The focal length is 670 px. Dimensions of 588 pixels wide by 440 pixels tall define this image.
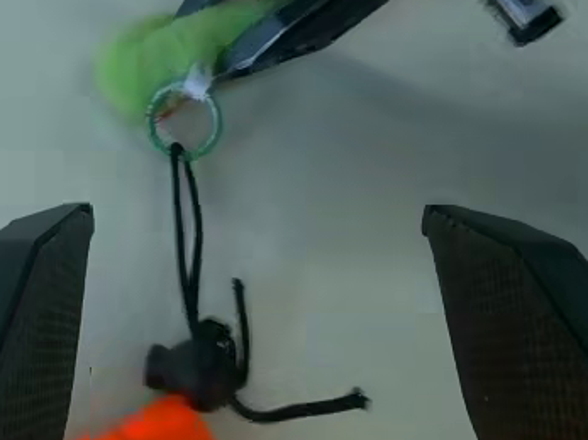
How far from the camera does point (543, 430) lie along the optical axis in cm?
7.6

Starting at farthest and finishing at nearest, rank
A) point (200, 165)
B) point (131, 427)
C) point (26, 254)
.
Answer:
point (200, 165) → point (131, 427) → point (26, 254)

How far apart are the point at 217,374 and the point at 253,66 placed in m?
0.09

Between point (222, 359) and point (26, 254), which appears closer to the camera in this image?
point (26, 254)

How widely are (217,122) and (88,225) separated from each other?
9.7cm

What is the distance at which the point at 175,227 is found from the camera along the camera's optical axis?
180 millimetres

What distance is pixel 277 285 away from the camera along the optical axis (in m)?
0.18

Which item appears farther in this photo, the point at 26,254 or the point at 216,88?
the point at 216,88

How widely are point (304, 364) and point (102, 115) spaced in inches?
3.68

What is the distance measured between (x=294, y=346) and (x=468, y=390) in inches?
3.09

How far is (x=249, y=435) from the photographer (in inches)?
5.87

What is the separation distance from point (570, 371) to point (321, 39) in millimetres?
155

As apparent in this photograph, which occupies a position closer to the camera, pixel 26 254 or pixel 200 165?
pixel 26 254

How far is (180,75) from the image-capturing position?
0.611 feet

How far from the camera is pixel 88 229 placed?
0.368ft

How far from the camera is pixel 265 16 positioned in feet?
0.66

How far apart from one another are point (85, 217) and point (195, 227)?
7.6cm

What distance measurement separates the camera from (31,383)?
0.07 meters

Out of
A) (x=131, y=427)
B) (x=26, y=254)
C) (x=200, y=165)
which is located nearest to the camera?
(x=26, y=254)

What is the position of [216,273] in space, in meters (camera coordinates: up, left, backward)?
(-0.014, 0.021, -0.176)

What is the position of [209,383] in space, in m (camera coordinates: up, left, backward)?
(-0.036, 0.019, -0.147)

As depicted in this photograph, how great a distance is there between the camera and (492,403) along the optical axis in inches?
3.43

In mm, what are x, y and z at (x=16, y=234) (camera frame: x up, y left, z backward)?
(-2, 35, -80)
